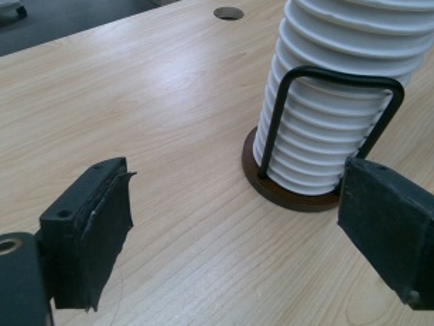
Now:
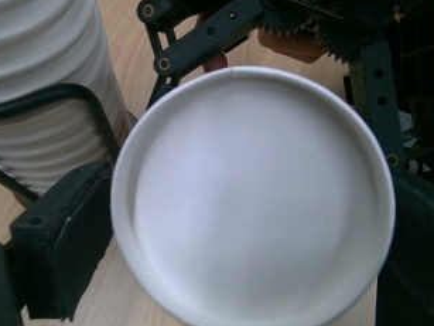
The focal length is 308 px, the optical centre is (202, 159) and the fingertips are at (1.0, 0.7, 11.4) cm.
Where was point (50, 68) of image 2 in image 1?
[388, 65]
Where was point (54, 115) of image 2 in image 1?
[359, 100]
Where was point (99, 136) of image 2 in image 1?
[361, 138]
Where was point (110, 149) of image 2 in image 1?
[359, 154]
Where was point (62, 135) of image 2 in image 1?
[346, 119]
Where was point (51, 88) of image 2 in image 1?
[385, 77]
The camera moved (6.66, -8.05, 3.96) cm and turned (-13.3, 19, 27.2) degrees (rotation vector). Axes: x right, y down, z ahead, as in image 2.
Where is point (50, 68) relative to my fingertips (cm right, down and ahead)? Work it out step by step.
Match in image 1: (388, 65)
Lens distortion: small
With the camera's turn undone = (388, 65) rotated by (13.3, -19, -27.2) degrees = (208, -58)
Shift in x = 208 - 50 = 158 px
Pixels from centre = 208 - 202 = 6 px
Depth = (focal length * move right - pixels from centre * move ahead) / shift = (308 * 6.66 - 6 * 3.96) / 158 = (2051.28 - 23.76) / 158 = 2027.52 / 158 = 12.8 cm
Right of the camera = (x - centre x) * depth / focal length = (50 - 202) * 12.8 / 308 = -6.3 cm
Down from the camera = (y - centre y) * depth / focal length = (68 - 159) * 12.8 / 308 = -3.8 cm
Offset = (right, down, depth) - fingertips = (-6.3, -3.8, 12.8) - (1.0, 0.7, 11.4) = (-7.3, -4.5, 1.4) cm
If I closed now, would that point be between the fingertips? no
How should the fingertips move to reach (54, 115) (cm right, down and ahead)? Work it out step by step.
Match in image 1: (359, 100)
Lens distortion: small
With the camera's turn undone = (359, 100) rotated by (13.3, -19, -27.2) degrees = (197, -12)
Shift in x = 197 - 54 = 143 px
Pixels from centre = 197 - 202 = -5 px
Depth = (focal length * move right - pixels from centre * move ahead) / shift = (308 * 6.66 - (-5) * 3.96) / 143 = (2051.28 - (-19.8)) / 143 = 2071.08 / 143 = 14.5 cm
Right of the camera = (x - centre x) * depth / focal length = (54 - 202) * 14.5 / 308 = -7.0 cm
Down from the camera = (y - centre y) * depth / focal length = (115 - 159) * 14.5 / 308 = -2.1 cm
Offset = (right, down, depth) - fingertips = (-7.0, -2.1, 14.5) - (1.0, 0.7, 11.4) = (-8.0, -2.8, 3.1) cm
If I closed now, would that point be between the fingertips? no
